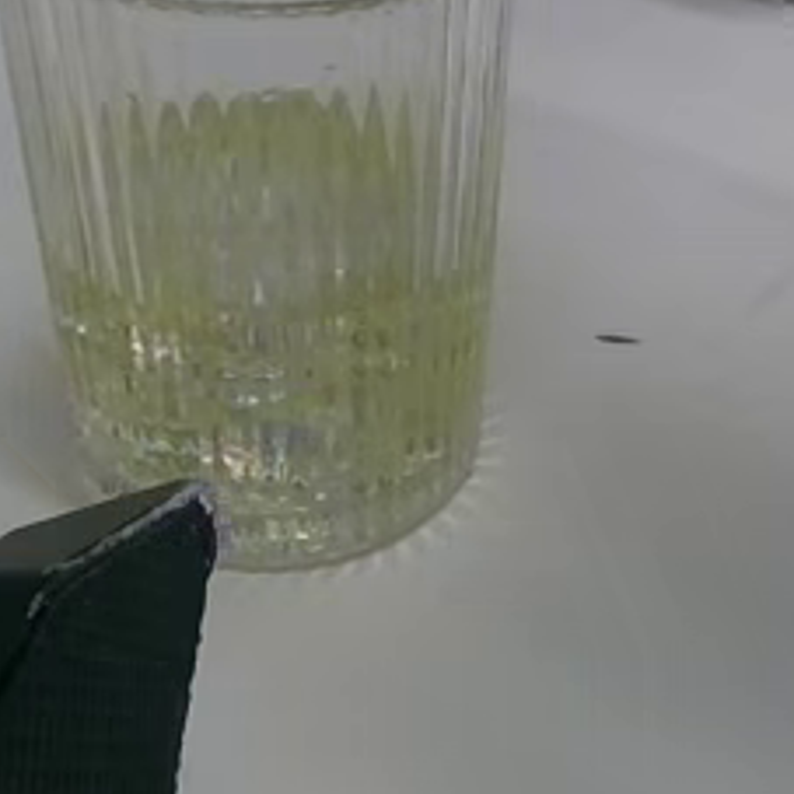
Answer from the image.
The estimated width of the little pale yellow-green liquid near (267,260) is 65 mm.
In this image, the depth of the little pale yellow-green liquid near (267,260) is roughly 186 mm.
